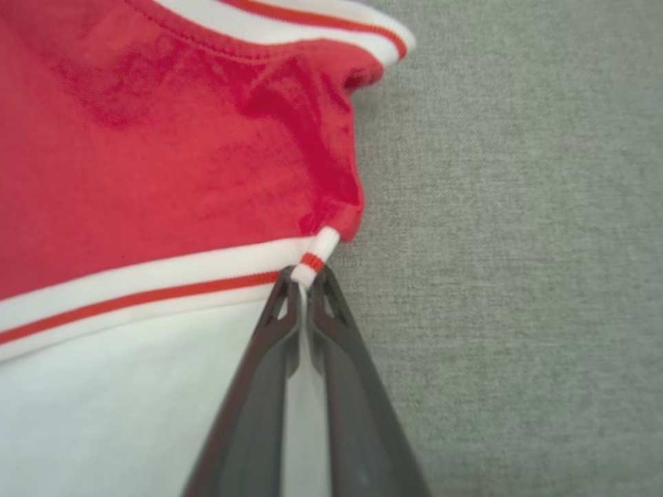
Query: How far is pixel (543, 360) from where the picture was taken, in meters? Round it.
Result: 0.10 meters from the camera.
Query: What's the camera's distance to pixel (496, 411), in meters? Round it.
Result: Roughly 0.10 meters from the viewpoint.
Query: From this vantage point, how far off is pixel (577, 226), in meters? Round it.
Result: Maybe 0.12 meters.
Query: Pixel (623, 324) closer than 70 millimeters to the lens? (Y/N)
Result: N.
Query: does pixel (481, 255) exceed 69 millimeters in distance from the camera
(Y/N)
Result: Y.
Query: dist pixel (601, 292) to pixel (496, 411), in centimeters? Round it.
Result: Looks like 5 centimeters.
